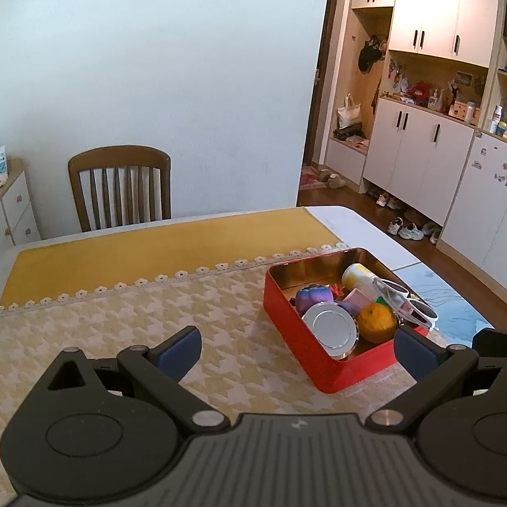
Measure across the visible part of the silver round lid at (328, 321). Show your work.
Physical size ≈ 7.3 cm
Opposite edges: (315, 304), (352, 351)
Size in pixels = sqrt((352 - 315)^2 + (351 - 304)^2) = 60 px
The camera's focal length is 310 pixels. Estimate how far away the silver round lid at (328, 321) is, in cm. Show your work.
Depth = focal length * physical size / size in pixels = 310 * 7.3 / 60 = 37.7 cm
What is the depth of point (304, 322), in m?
0.338
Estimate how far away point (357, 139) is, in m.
2.891
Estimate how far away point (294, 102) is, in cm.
125.5
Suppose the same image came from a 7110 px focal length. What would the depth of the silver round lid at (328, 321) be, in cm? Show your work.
Depth = focal length * physical size / size in pixels = 7110 * 7.3 / 60 = 865.0 cm
